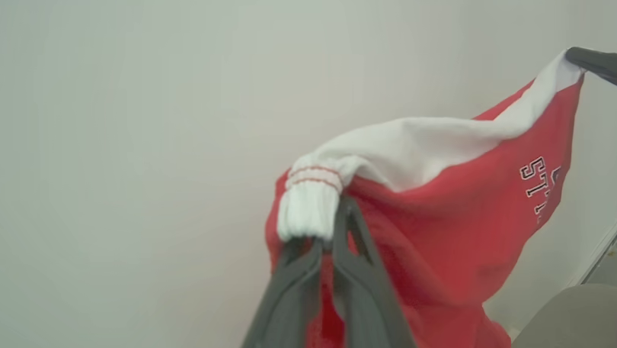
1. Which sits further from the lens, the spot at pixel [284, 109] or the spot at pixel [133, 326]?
spot at pixel [284, 109]
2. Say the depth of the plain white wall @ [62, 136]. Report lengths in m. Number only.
0.249
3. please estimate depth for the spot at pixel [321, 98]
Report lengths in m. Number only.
0.371
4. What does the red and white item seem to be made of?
It seems to be made of soft fabric.
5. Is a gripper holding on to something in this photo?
Yes, a gripper is holding on to a piece of clothing.
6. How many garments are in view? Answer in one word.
One
